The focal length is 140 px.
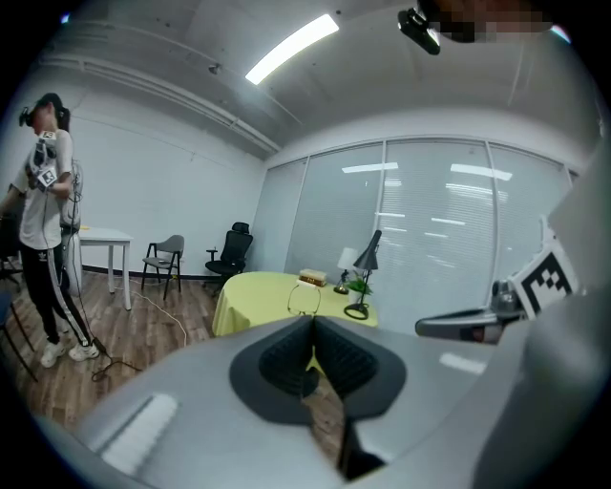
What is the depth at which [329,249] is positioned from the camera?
1.585 meters

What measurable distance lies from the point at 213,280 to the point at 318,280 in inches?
88.72

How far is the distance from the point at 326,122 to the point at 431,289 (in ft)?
8.523

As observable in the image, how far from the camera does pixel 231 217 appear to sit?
8.270 feet

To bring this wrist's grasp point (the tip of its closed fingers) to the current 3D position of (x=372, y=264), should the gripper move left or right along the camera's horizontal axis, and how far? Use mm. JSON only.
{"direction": "right", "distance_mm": 346}

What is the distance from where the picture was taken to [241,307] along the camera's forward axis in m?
0.570

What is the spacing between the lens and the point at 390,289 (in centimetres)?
115.0

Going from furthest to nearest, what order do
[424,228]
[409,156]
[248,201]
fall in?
[248,201], [409,156], [424,228]

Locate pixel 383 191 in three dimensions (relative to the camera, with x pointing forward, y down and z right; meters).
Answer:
(1.306, -0.516, 0.754)

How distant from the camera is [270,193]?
2.499m

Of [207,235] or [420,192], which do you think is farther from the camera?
[207,235]

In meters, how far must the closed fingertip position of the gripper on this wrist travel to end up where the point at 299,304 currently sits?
0.705

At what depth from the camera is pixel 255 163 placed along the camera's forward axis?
8.830 ft

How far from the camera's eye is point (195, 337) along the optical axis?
3.228ft

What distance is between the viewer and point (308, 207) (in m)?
1.866

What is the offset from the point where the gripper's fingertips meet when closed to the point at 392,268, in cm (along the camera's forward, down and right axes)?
(106.0, 18.1, 74.9)

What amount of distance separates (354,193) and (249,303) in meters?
1.433

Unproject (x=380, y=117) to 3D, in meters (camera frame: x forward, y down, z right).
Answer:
(1.362, -1.581, 0.913)

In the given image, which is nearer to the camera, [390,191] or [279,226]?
[390,191]

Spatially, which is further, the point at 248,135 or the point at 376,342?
the point at 248,135

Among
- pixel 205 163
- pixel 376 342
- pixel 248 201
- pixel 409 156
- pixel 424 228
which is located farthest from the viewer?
pixel 248 201

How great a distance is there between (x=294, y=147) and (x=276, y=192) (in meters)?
0.883

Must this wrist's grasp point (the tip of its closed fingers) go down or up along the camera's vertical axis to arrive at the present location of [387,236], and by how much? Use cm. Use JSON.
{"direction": "up", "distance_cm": 11.3}

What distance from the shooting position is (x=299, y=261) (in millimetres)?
1831

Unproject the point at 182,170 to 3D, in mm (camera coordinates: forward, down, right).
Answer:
(1741, -1171, -2027)

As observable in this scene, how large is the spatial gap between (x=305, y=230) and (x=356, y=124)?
1626 millimetres

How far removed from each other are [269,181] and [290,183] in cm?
65.9
